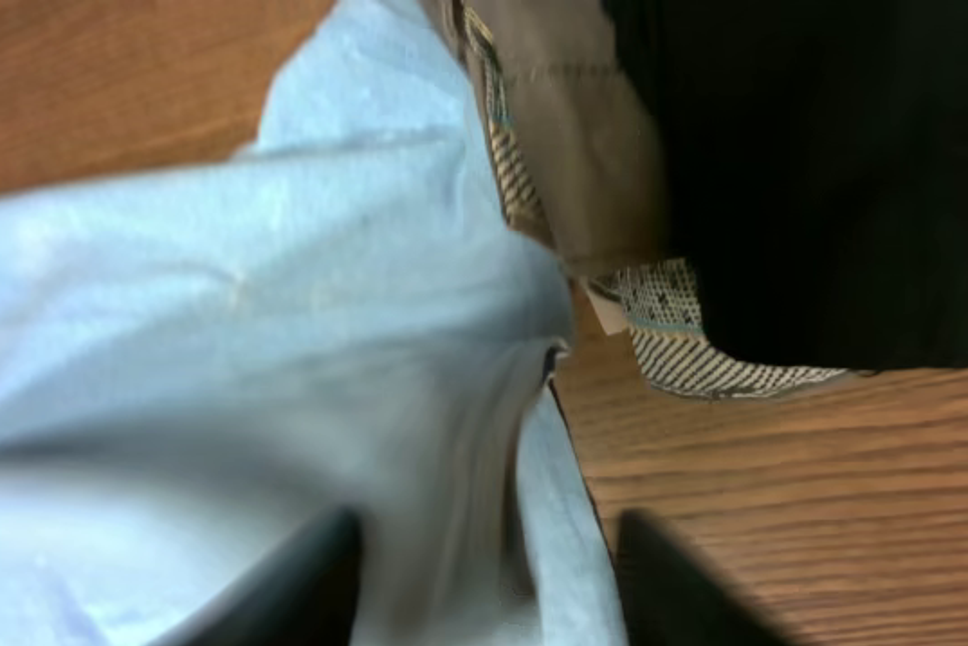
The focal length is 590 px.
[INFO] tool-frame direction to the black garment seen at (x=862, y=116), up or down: Up.
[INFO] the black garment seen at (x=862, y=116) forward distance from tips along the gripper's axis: 1.5 centimetres.
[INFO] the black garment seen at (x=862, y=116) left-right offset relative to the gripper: 5.3 centimetres to the right.
